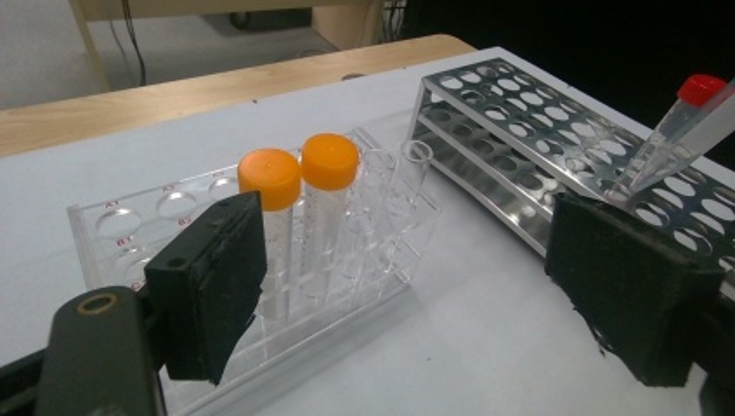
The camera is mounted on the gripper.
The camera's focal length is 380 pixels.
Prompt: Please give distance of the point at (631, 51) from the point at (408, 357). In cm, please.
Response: 102.2

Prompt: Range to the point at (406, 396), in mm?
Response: 197

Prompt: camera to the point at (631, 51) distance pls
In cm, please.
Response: 89.2

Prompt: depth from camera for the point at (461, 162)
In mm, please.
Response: 309

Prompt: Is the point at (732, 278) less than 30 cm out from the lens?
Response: Yep

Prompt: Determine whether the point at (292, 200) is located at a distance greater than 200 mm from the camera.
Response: Nope

